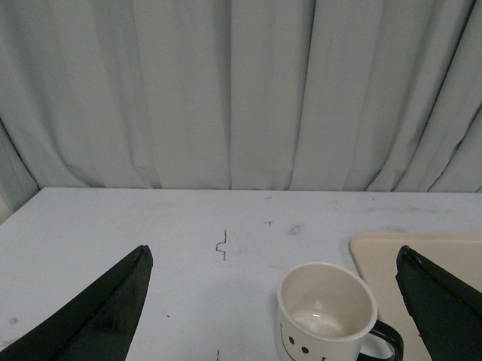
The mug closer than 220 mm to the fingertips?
Nope

